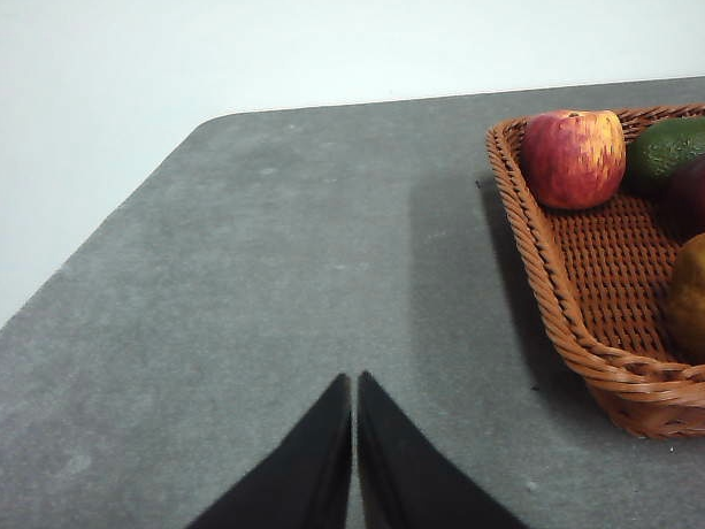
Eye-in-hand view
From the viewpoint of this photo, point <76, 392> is 29.4cm away.
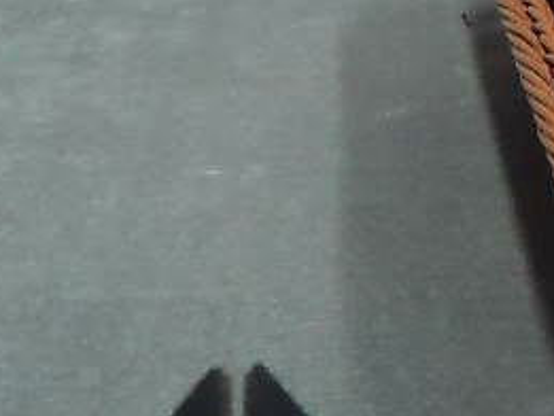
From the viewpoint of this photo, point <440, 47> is 44.4cm away.
